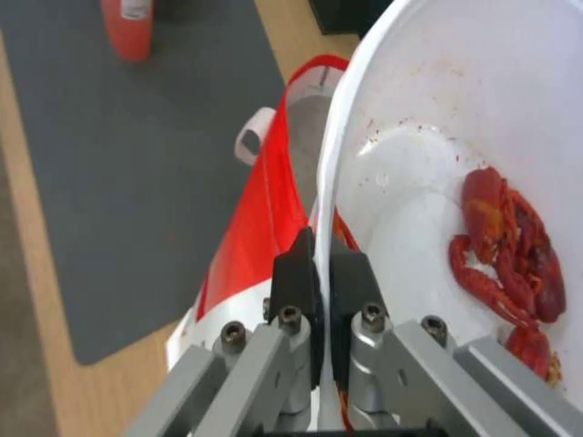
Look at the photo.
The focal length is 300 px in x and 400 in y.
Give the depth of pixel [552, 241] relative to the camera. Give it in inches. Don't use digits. Eight inches
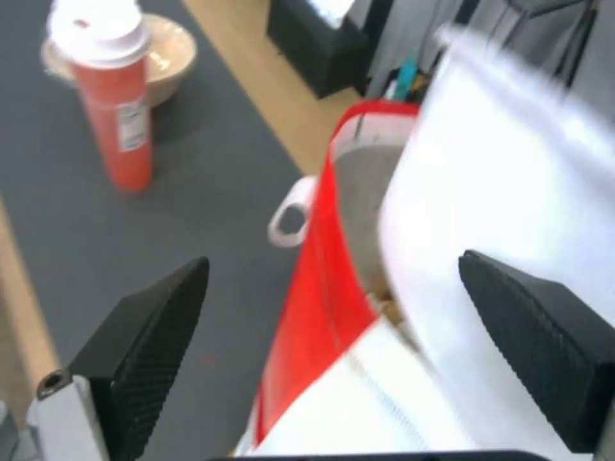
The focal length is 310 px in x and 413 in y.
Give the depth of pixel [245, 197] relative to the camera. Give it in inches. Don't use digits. Twenty inches
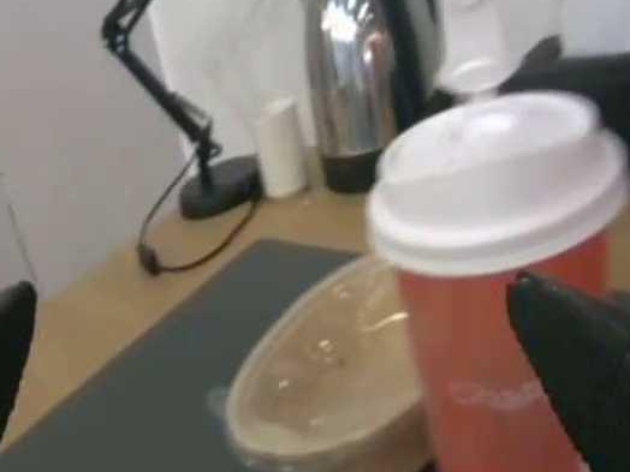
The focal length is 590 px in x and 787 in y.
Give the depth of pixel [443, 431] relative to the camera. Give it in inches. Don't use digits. Ten inches
